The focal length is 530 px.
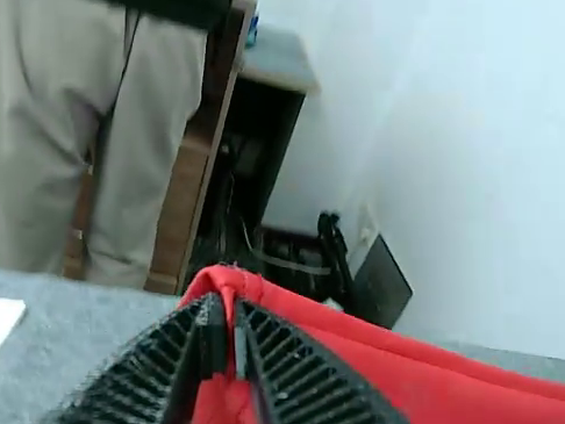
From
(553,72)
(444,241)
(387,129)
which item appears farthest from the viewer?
(387,129)

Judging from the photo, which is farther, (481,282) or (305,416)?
(481,282)

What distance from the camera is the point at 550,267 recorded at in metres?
0.865

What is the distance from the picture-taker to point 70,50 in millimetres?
683

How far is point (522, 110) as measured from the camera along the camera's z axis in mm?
942

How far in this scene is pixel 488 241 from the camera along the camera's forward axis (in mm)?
994

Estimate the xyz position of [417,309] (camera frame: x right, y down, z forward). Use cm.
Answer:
(29.6, 21.5, 117.9)

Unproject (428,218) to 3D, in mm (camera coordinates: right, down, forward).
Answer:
(316, 15, 1168)

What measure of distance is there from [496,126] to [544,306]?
333 mm

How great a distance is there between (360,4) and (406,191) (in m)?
0.575

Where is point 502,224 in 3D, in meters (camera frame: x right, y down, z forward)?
(0.390, 0.023, 0.966)

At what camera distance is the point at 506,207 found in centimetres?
96.0

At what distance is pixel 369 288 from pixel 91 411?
4.424 ft

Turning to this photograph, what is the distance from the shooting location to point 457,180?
1.088 metres

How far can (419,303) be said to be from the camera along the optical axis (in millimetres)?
1180

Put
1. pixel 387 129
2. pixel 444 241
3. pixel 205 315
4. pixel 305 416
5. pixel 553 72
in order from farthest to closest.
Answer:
pixel 387 129 > pixel 444 241 > pixel 553 72 > pixel 205 315 > pixel 305 416

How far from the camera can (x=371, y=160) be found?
140.3 cm

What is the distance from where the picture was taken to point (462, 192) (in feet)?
3.511

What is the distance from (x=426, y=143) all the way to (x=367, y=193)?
0.266m

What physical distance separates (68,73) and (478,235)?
769 millimetres

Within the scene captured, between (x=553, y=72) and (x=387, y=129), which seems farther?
(x=387, y=129)

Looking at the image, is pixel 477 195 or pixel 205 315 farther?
pixel 477 195

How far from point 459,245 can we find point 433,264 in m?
0.090
